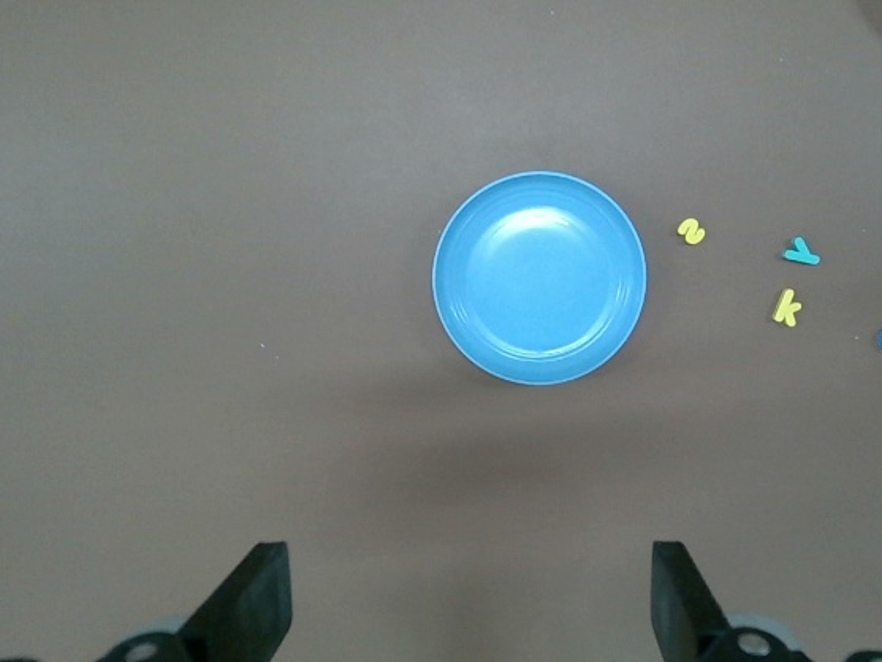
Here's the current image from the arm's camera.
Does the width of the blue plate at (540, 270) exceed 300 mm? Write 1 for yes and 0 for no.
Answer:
0
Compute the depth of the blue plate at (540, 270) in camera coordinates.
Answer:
~57.9 cm
